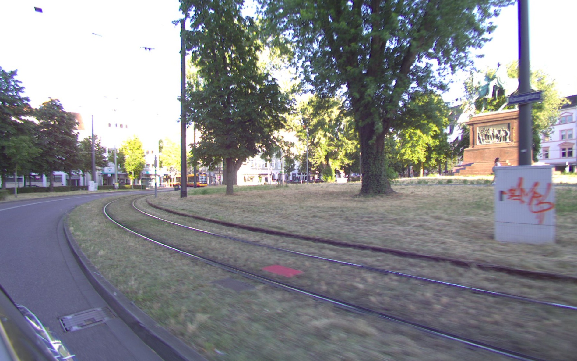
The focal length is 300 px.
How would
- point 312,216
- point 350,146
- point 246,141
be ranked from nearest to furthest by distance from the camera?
point 312,216 → point 246,141 → point 350,146

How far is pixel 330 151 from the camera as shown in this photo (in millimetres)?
65563

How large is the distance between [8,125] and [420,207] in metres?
40.8

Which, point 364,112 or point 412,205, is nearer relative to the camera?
point 412,205

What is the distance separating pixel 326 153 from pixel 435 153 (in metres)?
21.1

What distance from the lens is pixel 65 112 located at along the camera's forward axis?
128 feet

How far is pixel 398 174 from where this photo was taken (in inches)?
565

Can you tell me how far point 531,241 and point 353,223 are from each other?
3385 millimetres

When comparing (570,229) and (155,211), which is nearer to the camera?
(570,229)

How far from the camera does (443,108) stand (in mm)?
11116

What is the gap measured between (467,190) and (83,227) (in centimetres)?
1597

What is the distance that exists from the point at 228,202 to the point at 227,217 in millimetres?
4389

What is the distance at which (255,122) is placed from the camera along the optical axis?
67.1ft

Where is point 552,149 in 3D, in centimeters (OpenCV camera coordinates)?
(5886, -662, 6833)

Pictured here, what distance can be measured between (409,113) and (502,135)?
73.1ft

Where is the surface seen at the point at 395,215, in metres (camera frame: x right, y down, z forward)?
(2.80, 0.89, 8.03)

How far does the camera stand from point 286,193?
18.7m

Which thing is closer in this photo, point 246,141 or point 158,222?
point 158,222

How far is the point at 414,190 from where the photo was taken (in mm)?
16328

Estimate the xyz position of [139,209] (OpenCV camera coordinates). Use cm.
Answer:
(-804, 149, 1628)

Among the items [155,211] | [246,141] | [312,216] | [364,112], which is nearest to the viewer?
[312,216]

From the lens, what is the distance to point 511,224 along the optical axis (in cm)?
556

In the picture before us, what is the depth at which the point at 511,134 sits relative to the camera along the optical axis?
27.9m
